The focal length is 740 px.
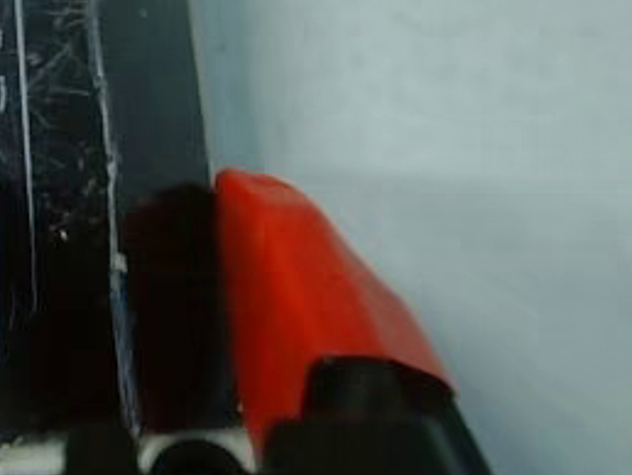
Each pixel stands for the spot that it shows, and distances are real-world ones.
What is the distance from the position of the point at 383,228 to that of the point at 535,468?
46mm

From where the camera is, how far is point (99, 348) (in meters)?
0.102

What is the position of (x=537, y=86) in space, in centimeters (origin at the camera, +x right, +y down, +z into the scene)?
(3.7, -2.6, 14.6)

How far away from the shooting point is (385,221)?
0.475 feet

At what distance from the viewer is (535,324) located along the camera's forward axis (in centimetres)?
13.4

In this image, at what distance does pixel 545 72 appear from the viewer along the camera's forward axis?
0.481 ft

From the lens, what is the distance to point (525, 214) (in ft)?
0.459

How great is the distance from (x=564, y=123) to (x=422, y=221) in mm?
28

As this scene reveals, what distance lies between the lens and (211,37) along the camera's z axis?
0.166m

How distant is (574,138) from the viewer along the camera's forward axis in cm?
14.2

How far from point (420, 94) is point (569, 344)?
2.04 inches

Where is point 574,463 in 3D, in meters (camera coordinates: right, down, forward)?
(0.038, 0.035, 0.127)

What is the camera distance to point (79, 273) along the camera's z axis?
4.17 inches

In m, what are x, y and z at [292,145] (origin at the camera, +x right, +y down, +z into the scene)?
(-0.005, -0.019, 0.154)

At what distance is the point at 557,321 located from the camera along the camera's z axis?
0.133 m
